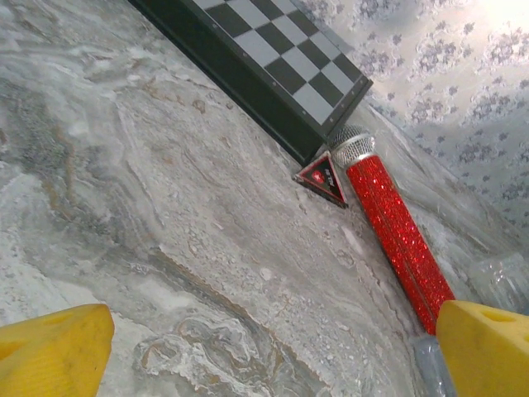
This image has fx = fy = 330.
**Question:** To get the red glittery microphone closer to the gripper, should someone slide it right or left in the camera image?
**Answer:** left

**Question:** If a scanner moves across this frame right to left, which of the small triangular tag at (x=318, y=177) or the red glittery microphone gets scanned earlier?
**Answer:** the red glittery microphone

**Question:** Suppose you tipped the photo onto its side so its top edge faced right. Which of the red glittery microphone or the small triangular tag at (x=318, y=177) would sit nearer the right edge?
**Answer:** the small triangular tag

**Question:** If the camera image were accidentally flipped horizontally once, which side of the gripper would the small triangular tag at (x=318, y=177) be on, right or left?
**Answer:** left

